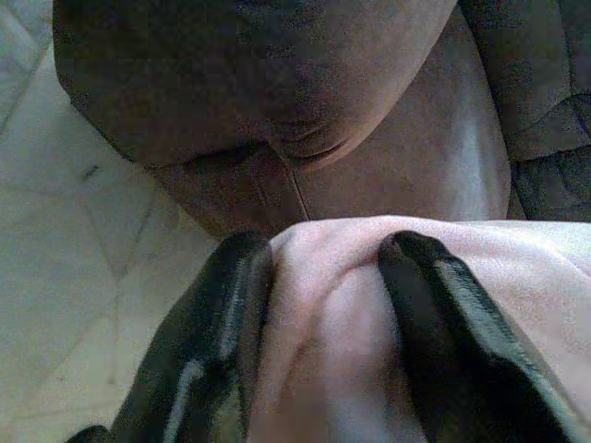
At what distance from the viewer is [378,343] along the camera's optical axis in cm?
8.5

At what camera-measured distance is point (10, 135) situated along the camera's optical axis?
0.56 meters

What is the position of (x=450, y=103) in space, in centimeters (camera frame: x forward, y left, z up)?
(53.2, -21.4, 16.7)

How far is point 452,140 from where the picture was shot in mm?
533

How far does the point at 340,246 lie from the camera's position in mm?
101

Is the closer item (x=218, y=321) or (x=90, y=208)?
(x=218, y=321)

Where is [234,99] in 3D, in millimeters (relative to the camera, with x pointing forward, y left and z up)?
(262, 46, 85)

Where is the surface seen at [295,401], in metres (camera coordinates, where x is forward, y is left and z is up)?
(0.080, 0.001, -0.039)

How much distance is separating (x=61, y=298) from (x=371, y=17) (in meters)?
0.63

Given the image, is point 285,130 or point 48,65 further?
point 48,65

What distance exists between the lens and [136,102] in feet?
1.21

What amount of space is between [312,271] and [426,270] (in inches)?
1.20

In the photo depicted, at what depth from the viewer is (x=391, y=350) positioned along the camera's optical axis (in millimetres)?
84

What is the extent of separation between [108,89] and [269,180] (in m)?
0.19

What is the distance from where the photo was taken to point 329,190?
0.40 m

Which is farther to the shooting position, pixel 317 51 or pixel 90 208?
pixel 90 208

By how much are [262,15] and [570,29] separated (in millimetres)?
645

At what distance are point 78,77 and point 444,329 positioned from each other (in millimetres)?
474

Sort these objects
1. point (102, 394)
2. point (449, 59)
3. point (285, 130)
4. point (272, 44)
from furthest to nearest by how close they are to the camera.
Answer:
point (102, 394), point (449, 59), point (285, 130), point (272, 44)

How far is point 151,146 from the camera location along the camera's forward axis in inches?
16.40

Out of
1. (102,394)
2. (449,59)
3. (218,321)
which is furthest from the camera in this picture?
(102,394)

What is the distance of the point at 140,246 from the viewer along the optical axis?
684 mm

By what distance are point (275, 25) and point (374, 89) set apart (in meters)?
0.08
